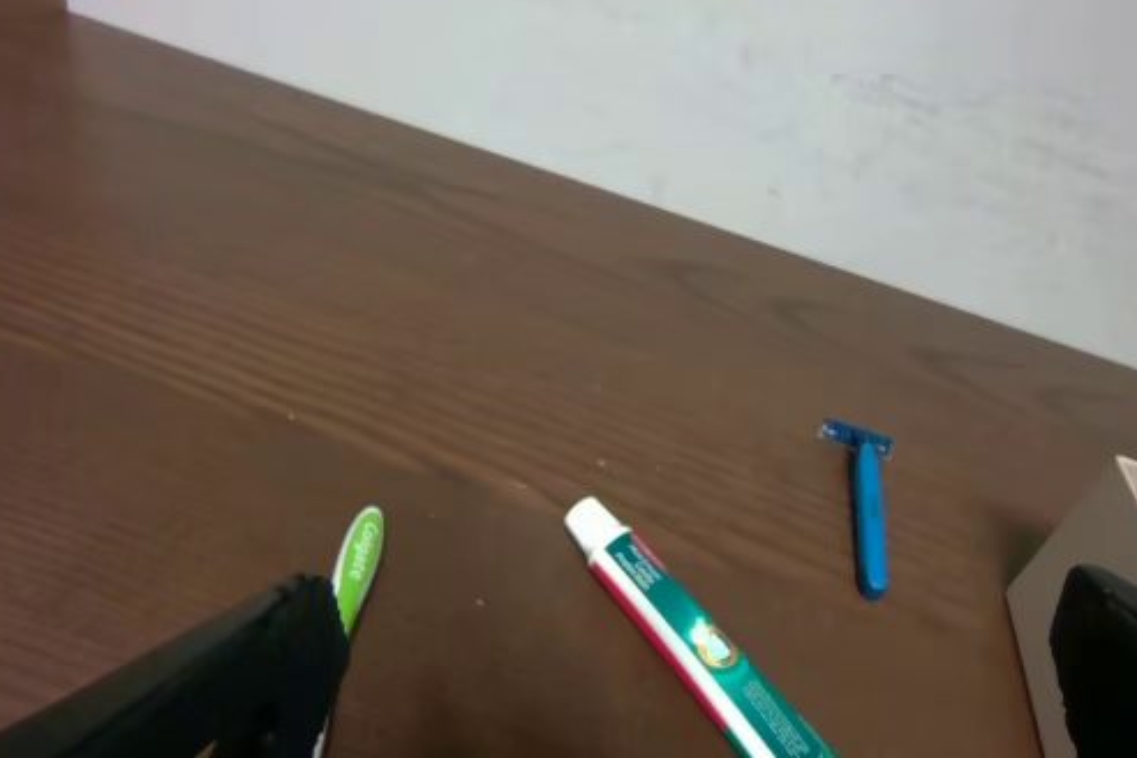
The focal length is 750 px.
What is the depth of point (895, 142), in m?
0.564
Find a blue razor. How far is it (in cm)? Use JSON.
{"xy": [872, 444], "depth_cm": 40.3}
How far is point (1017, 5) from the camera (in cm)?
50.6
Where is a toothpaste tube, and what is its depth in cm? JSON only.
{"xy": [745, 703], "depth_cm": 25.4}
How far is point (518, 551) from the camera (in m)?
0.296
